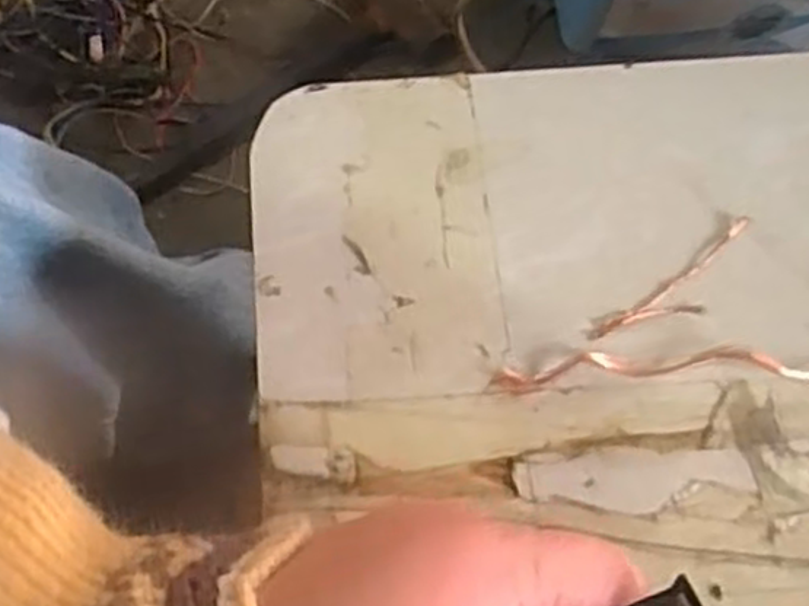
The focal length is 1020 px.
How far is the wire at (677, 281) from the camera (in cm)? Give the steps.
Edge pixels: (591, 342), (748, 218)
Actual size ≈ 6.5 cm
Size in pixels = √((748 - 591)² + (342 - 218)²) = 200 px
Depth = focal length × actual size / size in pixels = 1020 × 6.5 / 200 = 33.1 cm
